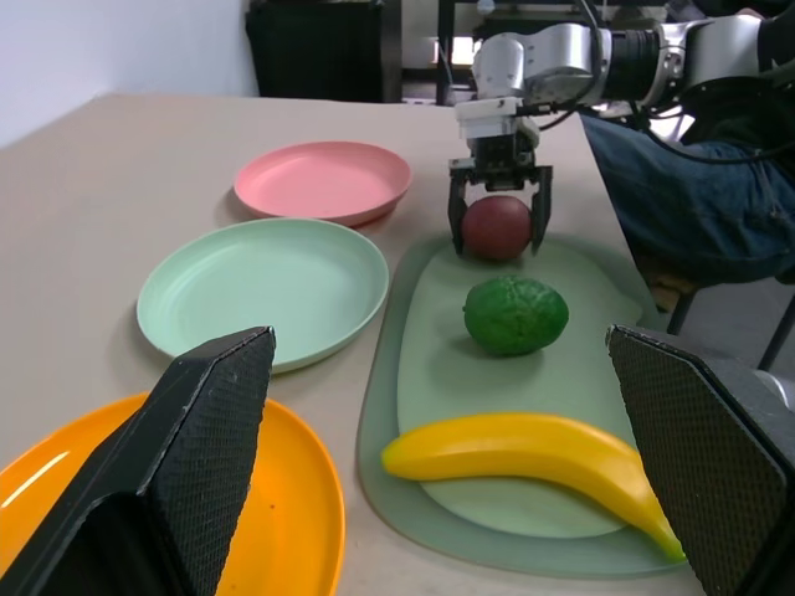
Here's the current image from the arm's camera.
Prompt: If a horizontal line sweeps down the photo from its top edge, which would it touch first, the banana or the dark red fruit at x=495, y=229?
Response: The dark red fruit.

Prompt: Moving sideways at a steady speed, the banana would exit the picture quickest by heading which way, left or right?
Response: Right.

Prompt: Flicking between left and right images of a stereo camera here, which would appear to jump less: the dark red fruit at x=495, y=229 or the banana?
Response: The dark red fruit.

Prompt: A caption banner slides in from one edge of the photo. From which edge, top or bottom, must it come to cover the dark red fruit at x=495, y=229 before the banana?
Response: Top.

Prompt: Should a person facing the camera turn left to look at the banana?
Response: Yes.

